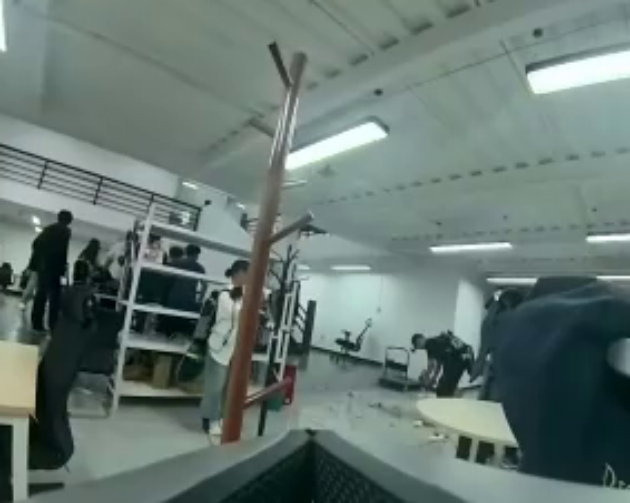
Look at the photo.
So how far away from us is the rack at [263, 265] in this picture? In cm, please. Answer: Roughly 56 centimeters from the viewpoint.
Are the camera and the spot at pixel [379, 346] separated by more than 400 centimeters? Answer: Yes
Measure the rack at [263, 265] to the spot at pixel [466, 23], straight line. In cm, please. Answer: Estimated: 180 centimeters.
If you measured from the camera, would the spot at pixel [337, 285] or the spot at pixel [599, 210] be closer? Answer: The spot at pixel [599, 210] is nearer.
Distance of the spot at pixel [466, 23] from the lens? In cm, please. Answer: The depth is 152 centimeters.
